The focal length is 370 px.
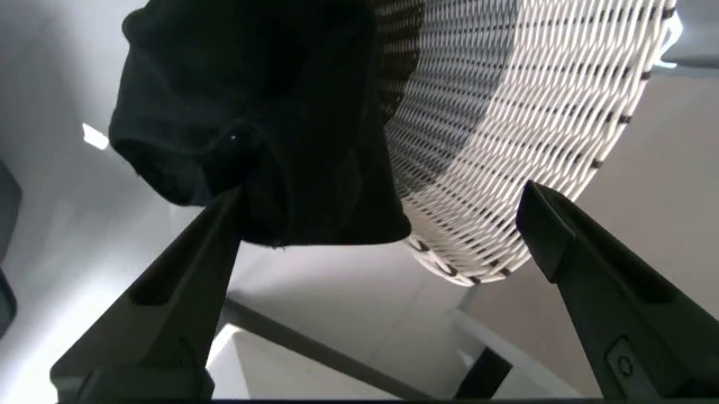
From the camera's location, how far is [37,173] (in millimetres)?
492

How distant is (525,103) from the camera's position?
1.225ft

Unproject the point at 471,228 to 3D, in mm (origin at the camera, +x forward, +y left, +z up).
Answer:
(348, -110, -26)

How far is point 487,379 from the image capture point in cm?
99.9

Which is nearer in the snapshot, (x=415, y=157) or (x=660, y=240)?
(x=415, y=157)

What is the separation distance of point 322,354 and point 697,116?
39.20 inches

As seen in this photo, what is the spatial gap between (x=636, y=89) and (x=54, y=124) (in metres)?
0.665

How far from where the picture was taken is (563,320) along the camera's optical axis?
2.556 feet

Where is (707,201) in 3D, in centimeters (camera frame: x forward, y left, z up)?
(72.1, -70.8, 0.0)

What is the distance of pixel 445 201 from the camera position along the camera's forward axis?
38.9 cm

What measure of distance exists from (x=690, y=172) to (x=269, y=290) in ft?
2.994

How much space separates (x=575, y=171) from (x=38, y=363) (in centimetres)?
78.7

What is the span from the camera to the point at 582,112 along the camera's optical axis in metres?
0.326

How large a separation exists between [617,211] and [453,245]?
69.9 centimetres

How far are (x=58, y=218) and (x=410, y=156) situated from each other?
50.9 cm

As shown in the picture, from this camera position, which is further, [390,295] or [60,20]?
[390,295]

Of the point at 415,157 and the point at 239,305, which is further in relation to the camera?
the point at 239,305

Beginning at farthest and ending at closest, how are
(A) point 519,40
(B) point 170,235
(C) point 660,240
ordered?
(C) point 660,240, (B) point 170,235, (A) point 519,40

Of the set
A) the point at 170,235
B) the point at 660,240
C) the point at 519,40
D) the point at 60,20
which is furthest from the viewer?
the point at 660,240

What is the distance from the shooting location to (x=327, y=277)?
2.463 feet

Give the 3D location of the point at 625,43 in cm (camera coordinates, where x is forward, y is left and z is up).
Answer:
(30.1, -22.6, 13.3)

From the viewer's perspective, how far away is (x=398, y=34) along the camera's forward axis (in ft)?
1.669

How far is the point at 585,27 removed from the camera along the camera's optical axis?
1.068ft
